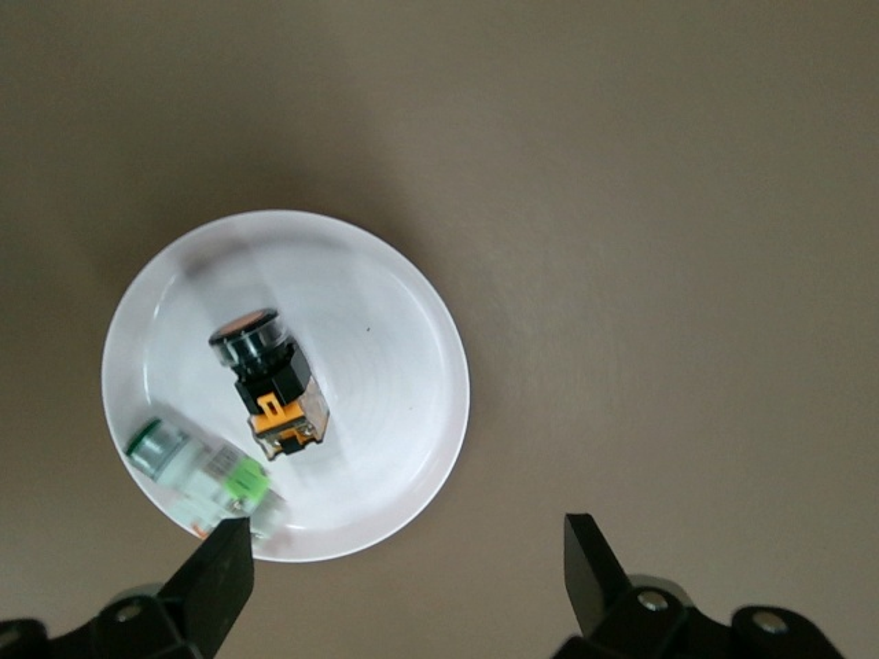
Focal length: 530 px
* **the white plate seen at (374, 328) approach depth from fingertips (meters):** 0.122
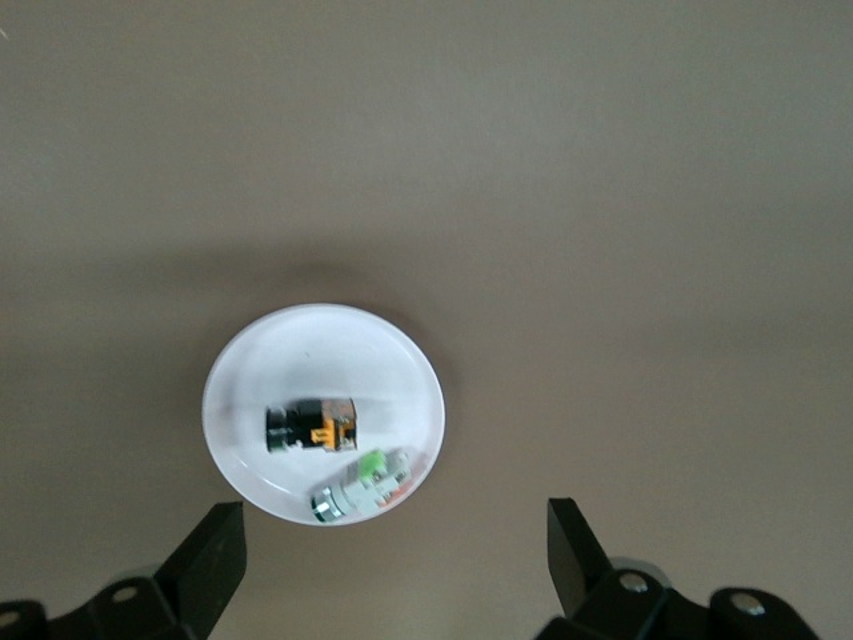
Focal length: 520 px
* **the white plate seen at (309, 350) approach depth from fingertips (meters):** 0.239
